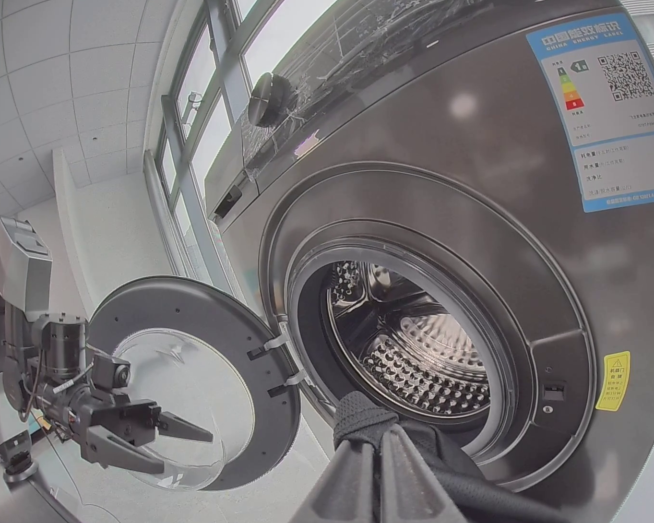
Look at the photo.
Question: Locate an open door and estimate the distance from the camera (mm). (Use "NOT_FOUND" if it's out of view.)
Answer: (196,375), 379 mm

